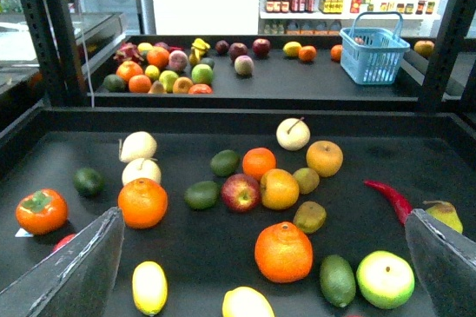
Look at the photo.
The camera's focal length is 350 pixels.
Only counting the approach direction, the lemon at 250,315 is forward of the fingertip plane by 22.6 cm.
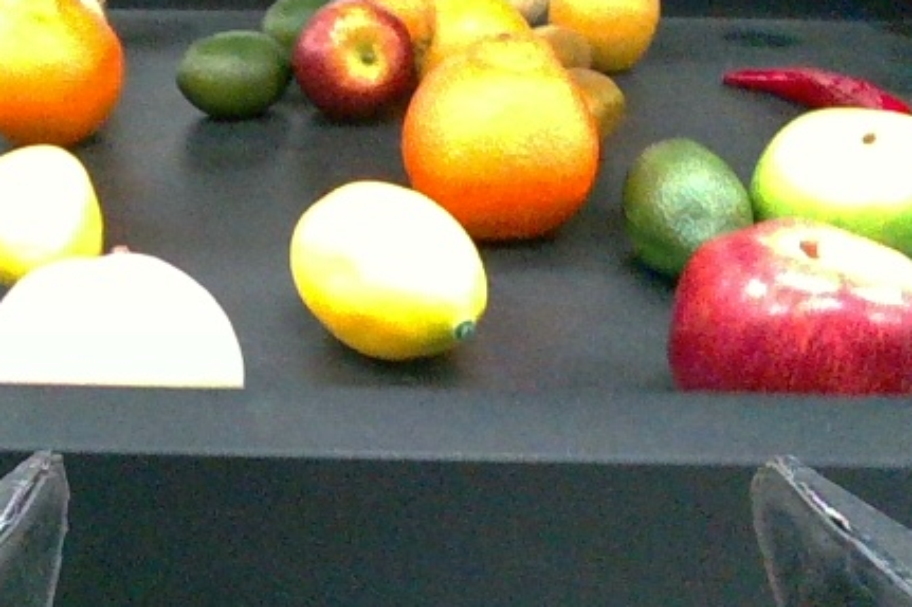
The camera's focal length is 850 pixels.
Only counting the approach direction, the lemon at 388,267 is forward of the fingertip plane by 19.7 cm.
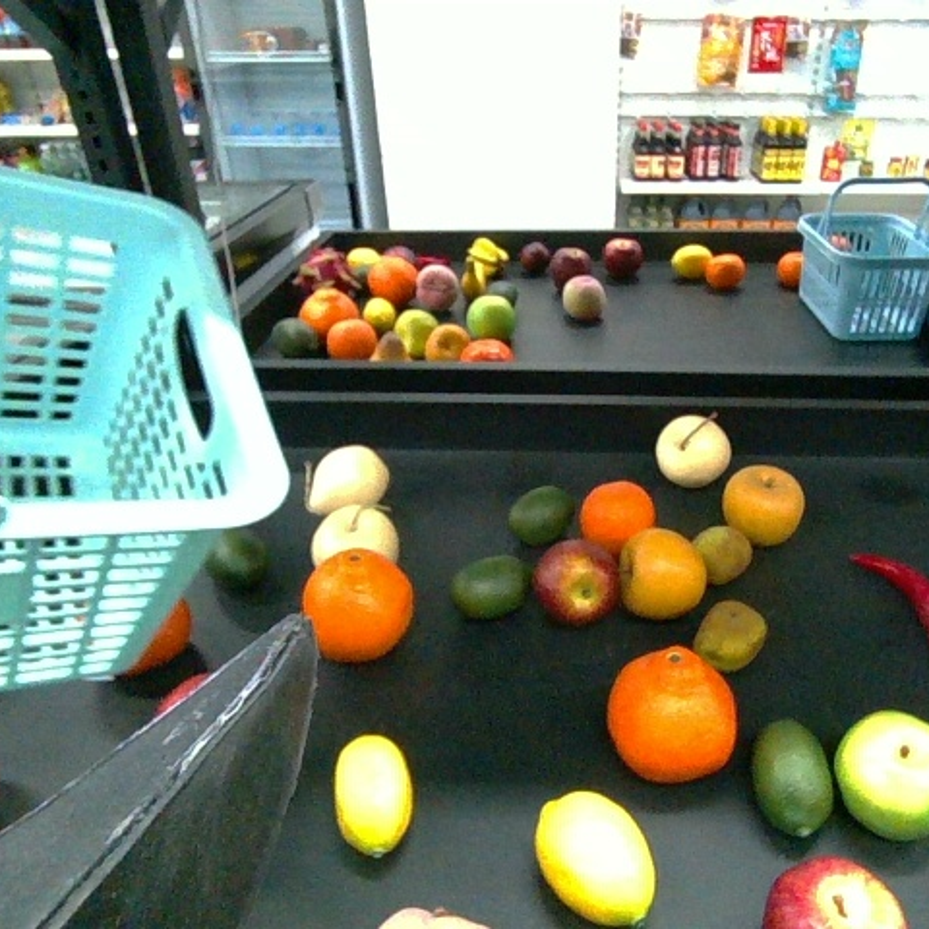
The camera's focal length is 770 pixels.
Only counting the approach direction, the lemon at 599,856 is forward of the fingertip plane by 22.5 cm.
